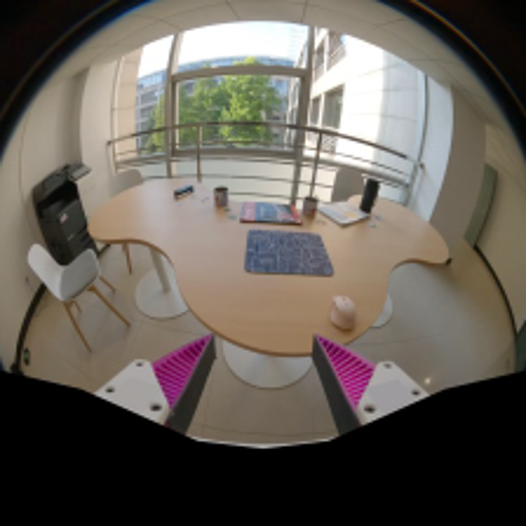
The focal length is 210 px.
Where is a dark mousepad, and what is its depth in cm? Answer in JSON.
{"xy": [290, 252], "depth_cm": 74.7}
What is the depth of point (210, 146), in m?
2.047
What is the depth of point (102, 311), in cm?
127.6
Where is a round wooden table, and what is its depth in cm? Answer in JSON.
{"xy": [200, 271], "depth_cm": 64.5}
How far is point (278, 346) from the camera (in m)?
0.467
